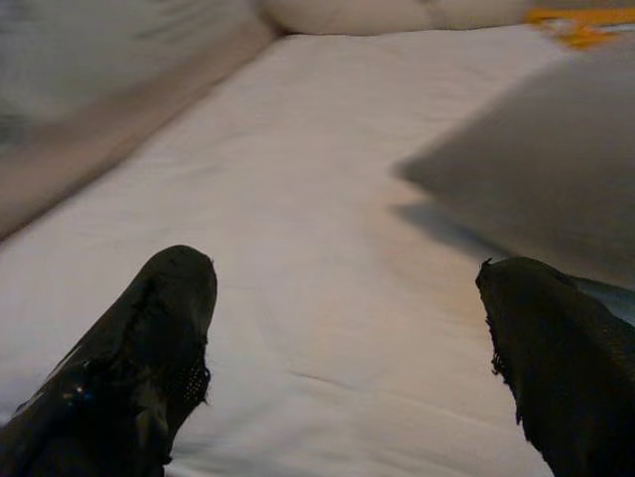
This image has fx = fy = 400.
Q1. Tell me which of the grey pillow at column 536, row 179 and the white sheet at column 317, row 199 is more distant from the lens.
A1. The white sheet is the more distant one.

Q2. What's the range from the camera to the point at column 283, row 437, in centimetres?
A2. About 28.6 centimetres.

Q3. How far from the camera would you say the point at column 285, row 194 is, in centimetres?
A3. Roughly 47.6 centimetres.

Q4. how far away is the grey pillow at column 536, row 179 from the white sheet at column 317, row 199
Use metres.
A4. Around 0.237 metres.

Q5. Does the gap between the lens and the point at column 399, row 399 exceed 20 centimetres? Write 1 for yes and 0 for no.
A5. 1

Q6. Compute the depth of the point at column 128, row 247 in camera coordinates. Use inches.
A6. About 16.2 inches from the camera.

